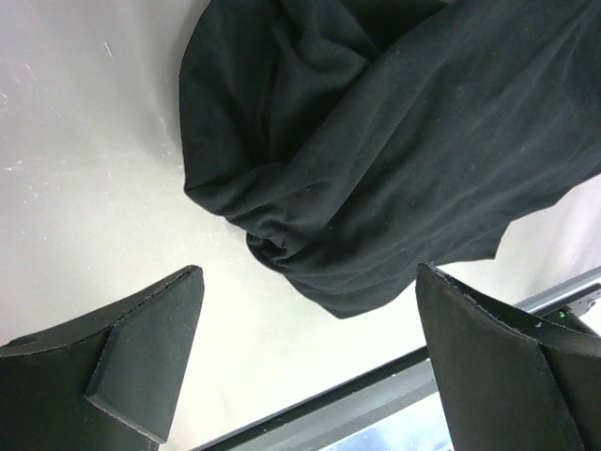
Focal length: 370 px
The straight-line distance between the gripper tips and the black t-shirt at pixel (376, 141) is 6.6 centimetres.
